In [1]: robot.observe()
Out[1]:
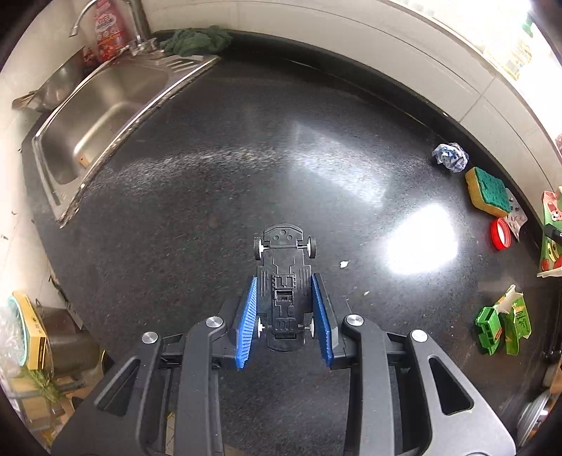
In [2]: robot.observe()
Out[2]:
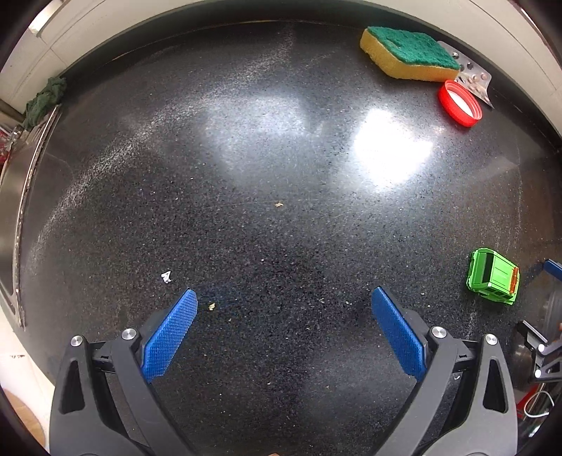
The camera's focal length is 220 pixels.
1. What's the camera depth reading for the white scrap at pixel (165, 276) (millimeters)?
186 mm.
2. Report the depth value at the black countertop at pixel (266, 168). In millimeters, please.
The black countertop at pixel (266, 168) sits about 202 mm away.
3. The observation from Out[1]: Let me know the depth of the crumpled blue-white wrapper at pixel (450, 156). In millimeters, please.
Its depth is about 230 mm.
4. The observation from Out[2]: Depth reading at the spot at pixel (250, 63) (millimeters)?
Approximately 229 mm.
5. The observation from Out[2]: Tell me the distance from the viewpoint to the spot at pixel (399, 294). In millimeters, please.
The camera is 178 mm from the spot at pixel (399, 294).
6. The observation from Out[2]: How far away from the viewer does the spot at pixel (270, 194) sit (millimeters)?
About 197 mm.
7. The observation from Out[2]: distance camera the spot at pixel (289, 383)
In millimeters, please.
167 mm or so.
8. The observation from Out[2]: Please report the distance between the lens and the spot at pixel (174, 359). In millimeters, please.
Close to 172 mm.
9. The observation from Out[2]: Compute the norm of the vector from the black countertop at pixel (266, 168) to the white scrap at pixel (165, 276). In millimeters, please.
They're about 145 mm apart.
